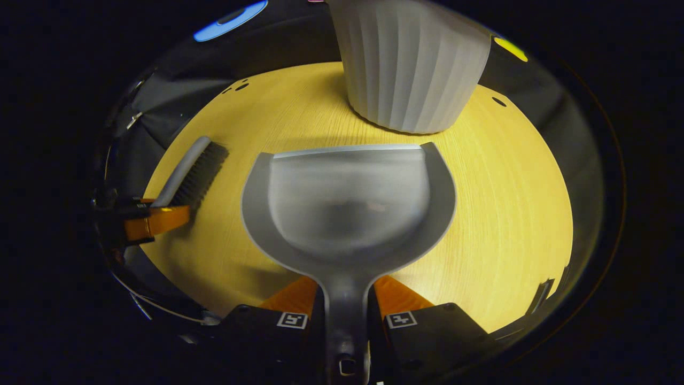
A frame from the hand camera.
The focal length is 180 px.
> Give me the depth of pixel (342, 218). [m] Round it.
0.17
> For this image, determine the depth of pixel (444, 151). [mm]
202
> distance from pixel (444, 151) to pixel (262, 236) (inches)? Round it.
10
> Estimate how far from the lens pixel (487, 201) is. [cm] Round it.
16
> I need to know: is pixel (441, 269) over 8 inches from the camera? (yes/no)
No.
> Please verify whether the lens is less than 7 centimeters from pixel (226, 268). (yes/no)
No.
